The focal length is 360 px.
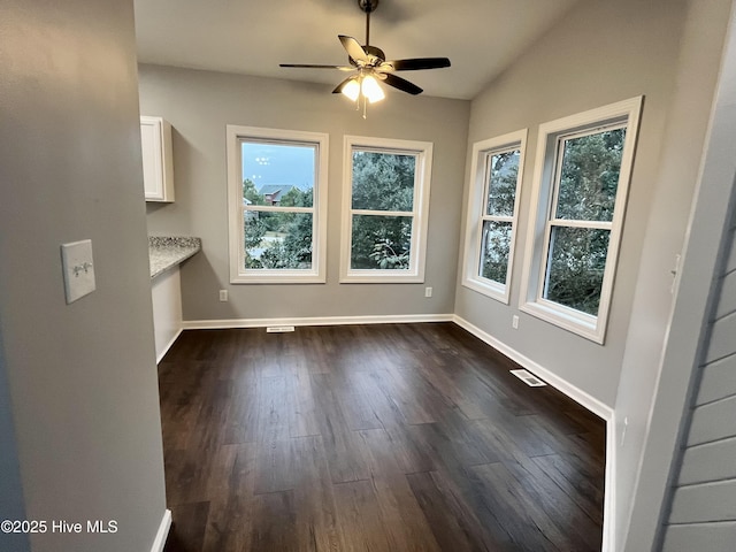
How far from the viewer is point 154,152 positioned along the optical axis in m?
3.38

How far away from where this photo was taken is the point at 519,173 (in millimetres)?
3379

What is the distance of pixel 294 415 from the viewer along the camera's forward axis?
7.79ft

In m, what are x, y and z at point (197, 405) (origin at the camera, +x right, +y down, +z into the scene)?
(-1.17, 0.88, 2.46)

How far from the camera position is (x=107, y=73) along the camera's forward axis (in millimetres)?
957

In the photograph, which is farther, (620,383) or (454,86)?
(454,86)

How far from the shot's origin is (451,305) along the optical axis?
464 centimetres

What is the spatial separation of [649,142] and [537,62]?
1384 millimetres

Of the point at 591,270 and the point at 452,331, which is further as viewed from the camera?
the point at 452,331

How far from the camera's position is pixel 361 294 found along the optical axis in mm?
4383

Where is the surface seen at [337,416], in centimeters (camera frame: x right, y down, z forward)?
(-20, 93, 238)

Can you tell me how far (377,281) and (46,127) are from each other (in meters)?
3.77

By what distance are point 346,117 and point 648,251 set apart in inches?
121

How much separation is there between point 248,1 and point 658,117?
2.91 meters

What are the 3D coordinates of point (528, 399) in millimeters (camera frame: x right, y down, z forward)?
(1202, 926, 2703)

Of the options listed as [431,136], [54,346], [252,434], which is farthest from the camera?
[431,136]

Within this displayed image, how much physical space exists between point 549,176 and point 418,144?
1.57 meters

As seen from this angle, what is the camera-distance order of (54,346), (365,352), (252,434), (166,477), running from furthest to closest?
(365,352)
(252,434)
(166,477)
(54,346)

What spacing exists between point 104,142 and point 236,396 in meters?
2.07

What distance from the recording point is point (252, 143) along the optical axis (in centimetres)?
388

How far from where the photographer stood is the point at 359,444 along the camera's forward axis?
2.11 m

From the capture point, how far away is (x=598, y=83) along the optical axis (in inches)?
100

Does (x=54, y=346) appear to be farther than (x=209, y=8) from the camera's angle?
No
